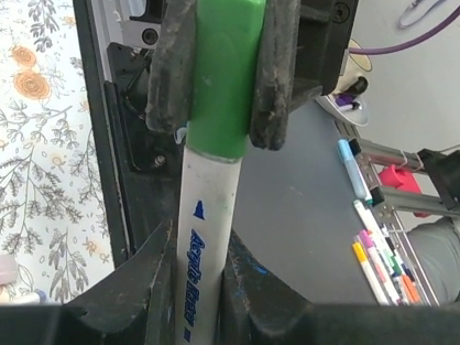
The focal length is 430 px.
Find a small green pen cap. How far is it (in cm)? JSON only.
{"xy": [229, 11], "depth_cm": 7.3}
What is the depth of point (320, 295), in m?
0.571
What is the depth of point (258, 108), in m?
0.071
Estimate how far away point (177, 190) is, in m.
0.513
